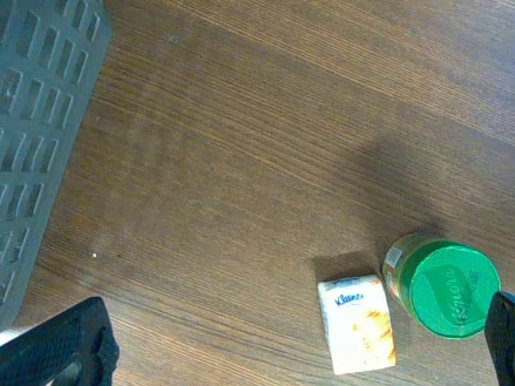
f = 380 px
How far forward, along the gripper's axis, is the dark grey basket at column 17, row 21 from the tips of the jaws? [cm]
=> The dark grey basket at column 17, row 21: 16.4 cm.
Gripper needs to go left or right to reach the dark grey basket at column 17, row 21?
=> Pretty sure it's left.
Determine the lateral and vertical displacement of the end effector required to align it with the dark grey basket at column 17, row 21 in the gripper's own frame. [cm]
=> The gripper should go 16.3 cm left and 5.9 cm up.
